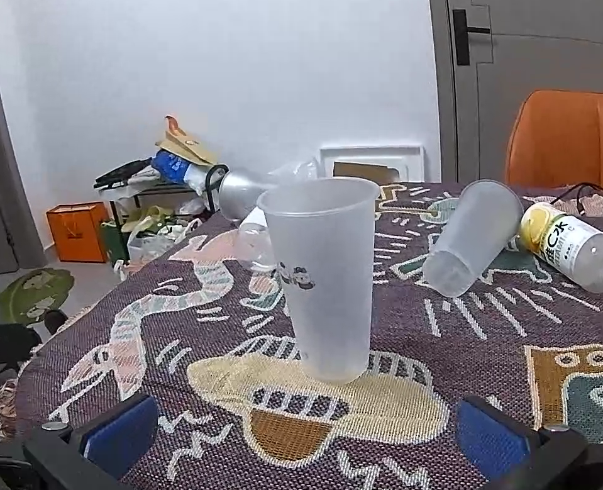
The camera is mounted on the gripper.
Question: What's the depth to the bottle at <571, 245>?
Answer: 43.3 cm

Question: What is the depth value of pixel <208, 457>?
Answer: 31.0 cm

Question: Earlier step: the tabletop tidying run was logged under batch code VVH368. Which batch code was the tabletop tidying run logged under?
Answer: Batch code VVH368

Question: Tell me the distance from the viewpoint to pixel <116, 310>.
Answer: 52.6 cm

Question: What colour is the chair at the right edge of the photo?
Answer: The chair is orange.

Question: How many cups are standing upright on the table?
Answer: One cup is standing upright.

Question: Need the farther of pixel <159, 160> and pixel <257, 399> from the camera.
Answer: pixel <159, 160>

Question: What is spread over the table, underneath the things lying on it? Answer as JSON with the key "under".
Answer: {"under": "patterned tablecloth"}

